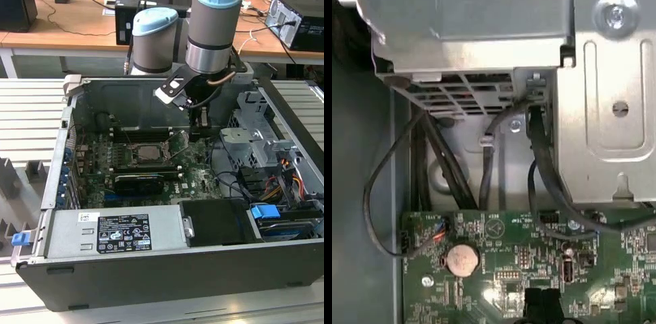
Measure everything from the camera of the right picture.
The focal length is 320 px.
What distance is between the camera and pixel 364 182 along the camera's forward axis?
174 mm

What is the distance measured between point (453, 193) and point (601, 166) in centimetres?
12.1

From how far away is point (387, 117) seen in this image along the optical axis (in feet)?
0.667

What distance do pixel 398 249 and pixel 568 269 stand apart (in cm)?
10.6

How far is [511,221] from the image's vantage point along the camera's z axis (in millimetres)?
204

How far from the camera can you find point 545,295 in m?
0.145

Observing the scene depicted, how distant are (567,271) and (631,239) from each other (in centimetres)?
4.7

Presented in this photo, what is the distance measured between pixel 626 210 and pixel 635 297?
0.056 metres

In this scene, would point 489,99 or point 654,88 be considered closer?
point 654,88

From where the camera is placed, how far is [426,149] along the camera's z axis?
0.230 m

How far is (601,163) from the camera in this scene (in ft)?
0.395

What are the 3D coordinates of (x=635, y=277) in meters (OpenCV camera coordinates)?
(0.090, 0.073, 0.193)

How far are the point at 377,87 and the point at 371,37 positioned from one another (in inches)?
2.04

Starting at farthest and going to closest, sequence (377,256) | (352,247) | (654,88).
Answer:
(377,256) → (352,247) → (654,88)

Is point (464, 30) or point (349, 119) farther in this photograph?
point (349, 119)

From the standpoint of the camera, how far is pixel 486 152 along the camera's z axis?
22.3 centimetres

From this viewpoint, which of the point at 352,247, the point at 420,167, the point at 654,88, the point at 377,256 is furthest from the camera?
the point at 420,167

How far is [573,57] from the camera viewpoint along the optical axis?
5.04 inches

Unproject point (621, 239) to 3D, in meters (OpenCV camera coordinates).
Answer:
(0.081, 0.049, 0.196)

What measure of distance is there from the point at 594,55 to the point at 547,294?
0.107 meters

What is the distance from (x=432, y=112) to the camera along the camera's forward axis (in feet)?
0.684

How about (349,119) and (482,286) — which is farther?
(482,286)

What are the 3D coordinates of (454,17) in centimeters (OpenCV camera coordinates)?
(-1.5, -5.7, 13.2)
